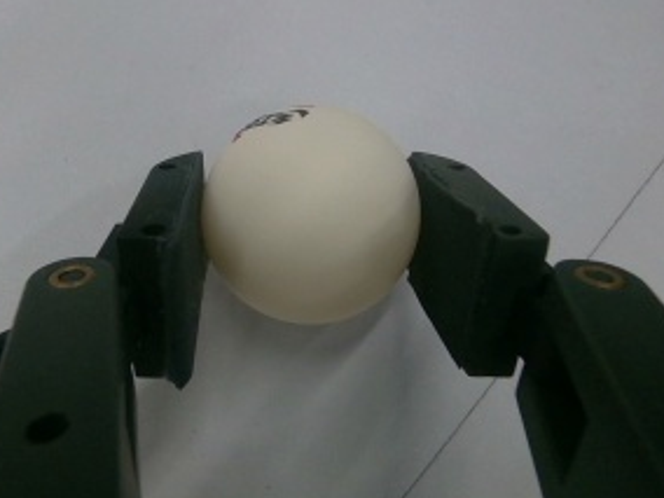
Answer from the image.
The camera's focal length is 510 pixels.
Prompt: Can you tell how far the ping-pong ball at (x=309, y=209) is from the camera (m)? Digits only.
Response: 0.084

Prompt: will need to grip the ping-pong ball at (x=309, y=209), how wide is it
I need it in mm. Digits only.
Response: 40

